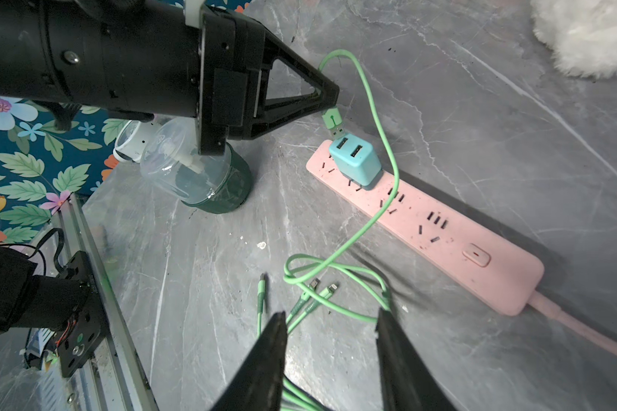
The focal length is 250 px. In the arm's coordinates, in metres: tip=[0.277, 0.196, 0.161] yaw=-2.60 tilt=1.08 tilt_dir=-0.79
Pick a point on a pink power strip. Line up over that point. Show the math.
Pink power strip: at (500, 273)
Spot straight below the gripper: (395, 342)
Error right in the picture ~ 0.084 m
Error up in the picture ~ 0.038 m
Picture right, in the arm's axes = (cos(yaw), sin(yaw)) = (cos(-2.60), sin(-2.60)) = (-0.857, -0.516)
Picture up, in the arm's axes = (-sin(yaw), cos(yaw)) = (0.516, -0.857)
Move = error right * picture right + error up * picture up = 0.084 * (-0.857, -0.516) + 0.038 * (0.516, -0.857) = (-0.052, -0.076) m
Target = tip + move = (0.277, 0.196) + (-0.052, -0.076) = (0.225, 0.120) m
Length of the move = sqrt((-0.052)**2 + (-0.076)**2) = 0.092 m
Lined up before the move (within 0.02 m)? 0.092 >= 0.02, so no
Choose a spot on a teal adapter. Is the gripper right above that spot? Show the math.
Teal adapter: at (353, 153)
Spot straight below the gripper: (395, 342)
Error right in the picture ~ -0.005 m
Error up in the picture ~ 0.130 m
Picture right, in the arm's axes = (cos(yaw), sin(yaw)) = (cos(-2.60), sin(-2.60)) = (-0.857, -0.516)
Picture up, in the arm's axes = (-sin(yaw), cos(yaw)) = (0.516, -0.857)
Move = error right * picture right + error up * picture up = -0.005 * (-0.857, -0.516) + 0.130 * (0.516, -0.857) = (0.071, -0.109) m
Target = tip + move = (0.277, 0.196) + (0.071, -0.109) = (0.348, 0.087) m
Length of the move = sqrt(0.071**2 + (-0.109)**2) = 0.130 m
Lined up (within 0.02 m)? 0.130 >= 0.02, so no
